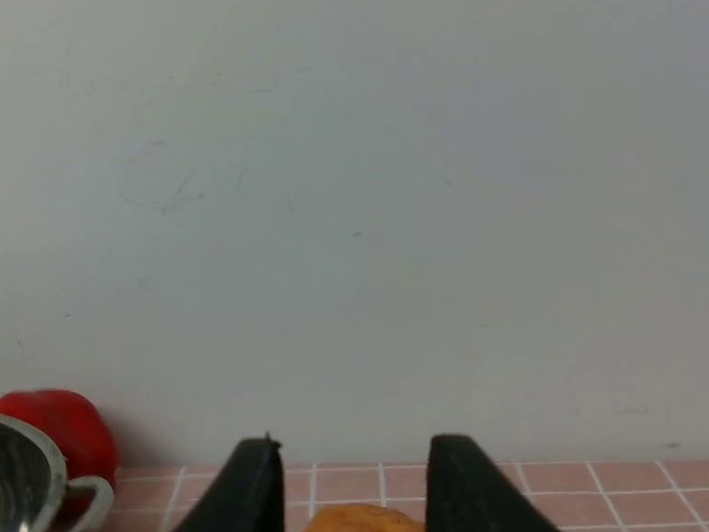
Prompt: Tell me which of point (24, 426) and point (204, 270) sits nearer to the lens.
[1] point (204, 270)
[2] point (24, 426)
Response: [2]

Prompt: Report the depth value at point (498, 115).
[1] 1.40 meters
[2] 2.25 meters
[3] 0.55 meters
[4] 0.87 meters
Response: [3]

Prompt: How far is point (498, 115) located from point (288, 121)?
[1] 0.14 meters
[2] 0.09 meters
Response: [1]

Prompt: Tell me the distance from the viewpoint to point (399, 261).
[1] 0.58 meters
[2] 0.35 meters
[3] 0.96 meters
Response: [1]

Prompt: What's the distance from my viewpoint to point (288, 121)?
[1] 0.06 meters
[2] 0.26 meters
[3] 0.55 meters
[4] 0.13 meters
Response: [3]

